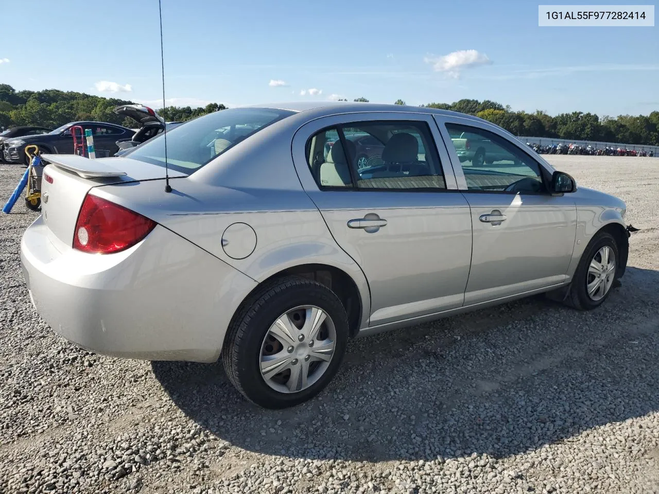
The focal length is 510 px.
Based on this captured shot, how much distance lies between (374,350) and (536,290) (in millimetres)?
1465

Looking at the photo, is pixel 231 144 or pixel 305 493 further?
pixel 231 144

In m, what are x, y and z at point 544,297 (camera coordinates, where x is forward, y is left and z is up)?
(4.77, -2.02, -0.48)

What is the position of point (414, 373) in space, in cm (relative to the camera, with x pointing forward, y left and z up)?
(330, -55, -82)

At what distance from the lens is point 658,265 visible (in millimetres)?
6082

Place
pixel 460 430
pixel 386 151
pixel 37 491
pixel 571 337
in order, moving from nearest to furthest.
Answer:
pixel 37 491 < pixel 460 430 < pixel 386 151 < pixel 571 337

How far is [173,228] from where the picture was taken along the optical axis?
235 centimetres

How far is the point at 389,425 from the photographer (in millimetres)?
2742

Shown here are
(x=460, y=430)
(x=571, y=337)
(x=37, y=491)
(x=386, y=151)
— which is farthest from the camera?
(x=571, y=337)

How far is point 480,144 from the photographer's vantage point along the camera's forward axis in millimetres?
3732

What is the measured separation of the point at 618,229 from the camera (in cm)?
464

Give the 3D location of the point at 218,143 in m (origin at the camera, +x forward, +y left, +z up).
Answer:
(2.95, 0.65, 0.60)

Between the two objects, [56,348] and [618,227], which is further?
[618,227]

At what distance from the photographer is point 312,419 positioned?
2791 mm

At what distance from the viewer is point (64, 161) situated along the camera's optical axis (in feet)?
9.07

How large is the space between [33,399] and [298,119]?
2.20m

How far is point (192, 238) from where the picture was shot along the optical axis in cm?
238

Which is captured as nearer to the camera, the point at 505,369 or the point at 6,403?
the point at 6,403

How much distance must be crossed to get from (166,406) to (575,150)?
247 feet

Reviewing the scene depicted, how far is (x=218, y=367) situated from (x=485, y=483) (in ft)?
5.82

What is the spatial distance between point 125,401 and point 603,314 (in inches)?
154

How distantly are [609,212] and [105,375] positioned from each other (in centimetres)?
419

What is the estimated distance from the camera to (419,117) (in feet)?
11.3
